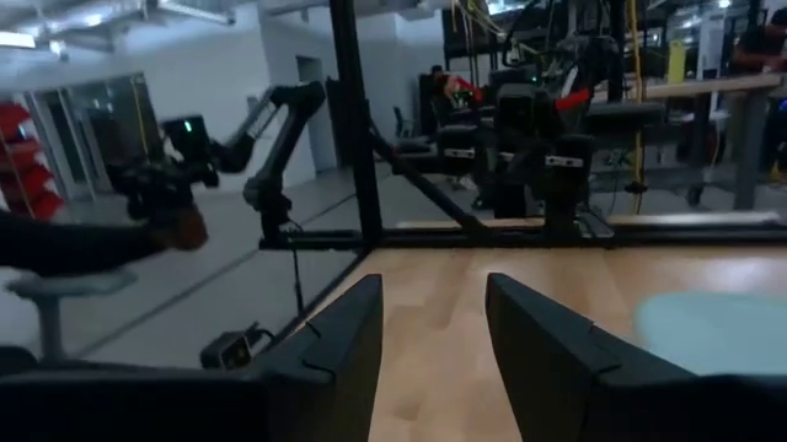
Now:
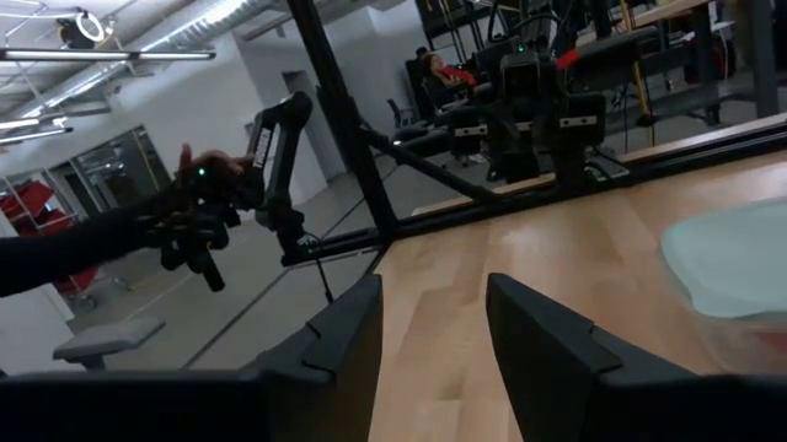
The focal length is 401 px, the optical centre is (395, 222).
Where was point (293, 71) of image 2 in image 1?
[308, 57]
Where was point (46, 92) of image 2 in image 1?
[49, 13]
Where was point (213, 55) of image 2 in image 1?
[232, 22]
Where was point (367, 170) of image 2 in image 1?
[367, 173]
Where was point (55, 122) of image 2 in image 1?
[53, 48]
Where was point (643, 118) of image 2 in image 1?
[633, 185]
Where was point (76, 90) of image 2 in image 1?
[82, 20]
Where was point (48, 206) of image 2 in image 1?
[23, 131]
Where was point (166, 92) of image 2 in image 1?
[176, 46]
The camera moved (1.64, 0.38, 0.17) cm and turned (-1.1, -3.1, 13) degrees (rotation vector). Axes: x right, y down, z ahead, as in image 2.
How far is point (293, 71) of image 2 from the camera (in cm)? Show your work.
Same point in image 1: (308, 57)
Lens distortion: small
Corrected for the turn = (308, 57) rotated by (1.1, 3.1, -13) degrees = (294, 71)
Disparity in x = 294 - 293 = 1 px, too small to triangulate
Estimated depth: about 449.0 cm
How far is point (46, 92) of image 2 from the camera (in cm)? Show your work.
Same point in image 1: (49, 13)
Lens distortion: small
Corrected for the turn = (49, 13) rotated by (1.1, 3.1, -13) degrees = (46, 91)
Disparity in y = 91 - 92 = -1 px, too small to triangulate
Estimated depth: about 373.7 cm
